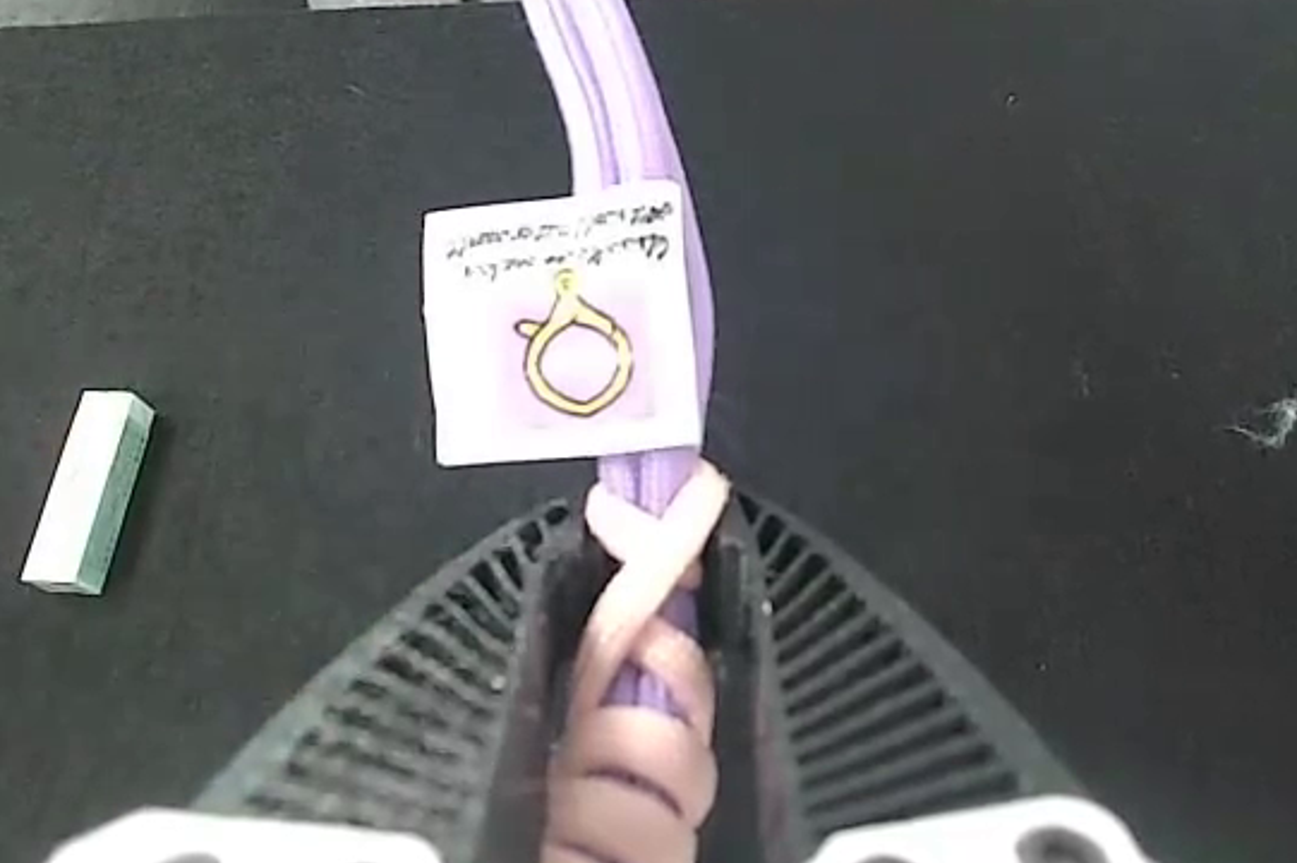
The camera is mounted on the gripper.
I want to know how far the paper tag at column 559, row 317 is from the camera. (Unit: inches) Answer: ~5.1in
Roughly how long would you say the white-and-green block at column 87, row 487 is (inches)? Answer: ~2.5in
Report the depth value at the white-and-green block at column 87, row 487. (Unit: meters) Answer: ~0.333m
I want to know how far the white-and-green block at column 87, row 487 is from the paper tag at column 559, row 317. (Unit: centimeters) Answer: ~27.0cm
